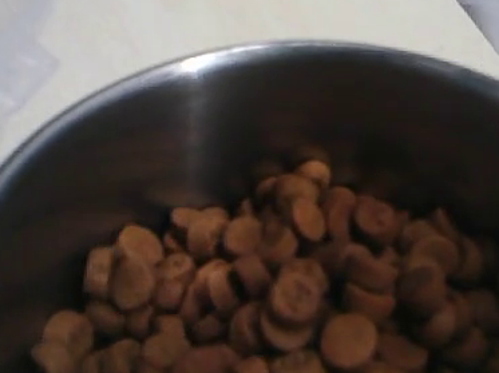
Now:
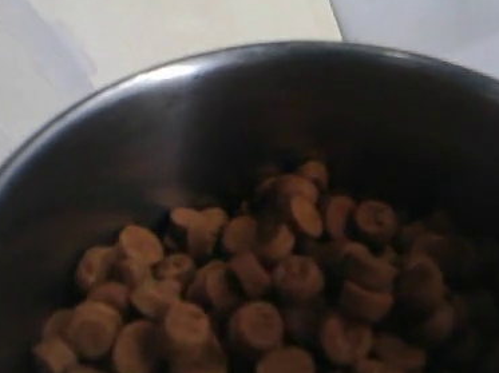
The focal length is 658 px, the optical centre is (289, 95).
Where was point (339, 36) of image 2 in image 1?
out of view
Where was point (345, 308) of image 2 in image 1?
on the gripper
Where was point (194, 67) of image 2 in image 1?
moved
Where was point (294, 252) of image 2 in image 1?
on the gripper
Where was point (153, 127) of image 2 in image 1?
moved
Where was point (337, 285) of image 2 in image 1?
on the gripper
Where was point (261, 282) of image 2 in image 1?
on the gripper
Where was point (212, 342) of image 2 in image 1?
on the gripper
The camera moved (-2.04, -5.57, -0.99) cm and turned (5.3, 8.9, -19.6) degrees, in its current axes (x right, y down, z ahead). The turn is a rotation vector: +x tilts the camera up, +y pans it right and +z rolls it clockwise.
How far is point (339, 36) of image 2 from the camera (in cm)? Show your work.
In image 1: out of view, so can't triangulate
Depth ≈ 53.8 cm
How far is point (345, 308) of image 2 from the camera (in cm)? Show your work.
In image 1: it moves with the camera, so can't triangulate
Depth ≈ 8.2 cm
